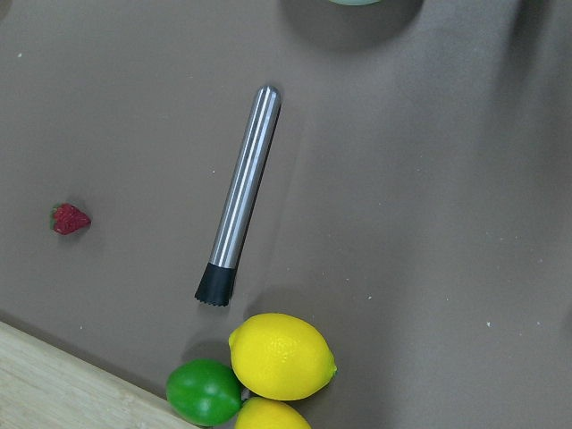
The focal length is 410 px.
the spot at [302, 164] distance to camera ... 386 millimetres
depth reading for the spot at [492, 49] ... 352 millimetres
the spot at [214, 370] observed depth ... 360 millimetres
